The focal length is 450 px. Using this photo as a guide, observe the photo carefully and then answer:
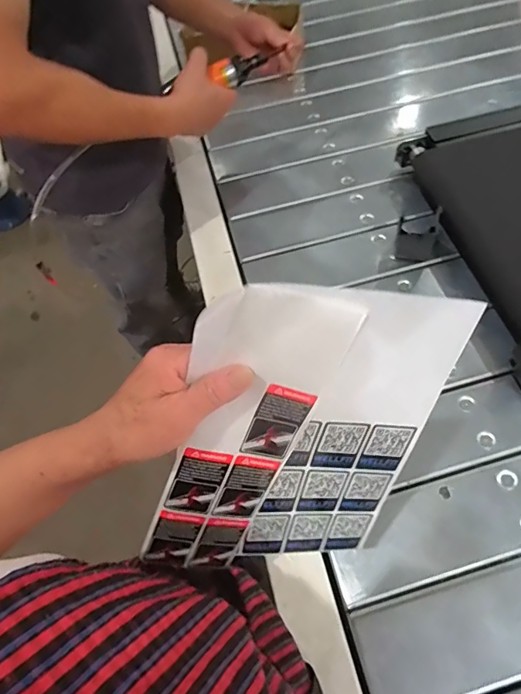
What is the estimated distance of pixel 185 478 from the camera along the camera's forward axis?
33.0 centimetres

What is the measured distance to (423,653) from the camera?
1.536ft

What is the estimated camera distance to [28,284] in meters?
1.768

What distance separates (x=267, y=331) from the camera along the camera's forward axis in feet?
0.870

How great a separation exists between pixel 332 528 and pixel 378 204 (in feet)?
1.910

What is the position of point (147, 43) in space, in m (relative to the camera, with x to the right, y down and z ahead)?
(-0.174, -0.469, 0.677)

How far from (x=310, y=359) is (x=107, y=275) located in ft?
2.272

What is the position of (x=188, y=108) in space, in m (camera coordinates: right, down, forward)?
(-0.102, -0.339, 0.624)

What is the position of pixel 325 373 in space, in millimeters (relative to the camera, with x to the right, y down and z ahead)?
(43, 17, 292)

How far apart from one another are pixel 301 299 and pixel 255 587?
298 millimetres

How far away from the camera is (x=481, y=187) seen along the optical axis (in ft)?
2.397

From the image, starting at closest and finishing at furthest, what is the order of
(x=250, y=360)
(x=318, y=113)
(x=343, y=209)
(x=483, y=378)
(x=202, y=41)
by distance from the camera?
(x=250, y=360), (x=483, y=378), (x=343, y=209), (x=318, y=113), (x=202, y=41)

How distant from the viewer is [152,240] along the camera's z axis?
0.864m

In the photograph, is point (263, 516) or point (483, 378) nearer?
point (263, 516)

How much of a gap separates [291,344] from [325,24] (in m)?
1.291

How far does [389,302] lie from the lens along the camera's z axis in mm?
263

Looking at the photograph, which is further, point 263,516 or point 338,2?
point 338,2

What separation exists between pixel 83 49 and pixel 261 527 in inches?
25.03

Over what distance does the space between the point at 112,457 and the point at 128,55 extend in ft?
2.054

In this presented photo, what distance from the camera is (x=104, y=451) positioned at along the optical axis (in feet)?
0.920

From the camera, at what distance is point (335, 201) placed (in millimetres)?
791

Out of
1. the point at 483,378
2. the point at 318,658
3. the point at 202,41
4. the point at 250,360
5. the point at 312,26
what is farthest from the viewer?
the point at 312,26

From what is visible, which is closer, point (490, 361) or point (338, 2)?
point (490, 361)
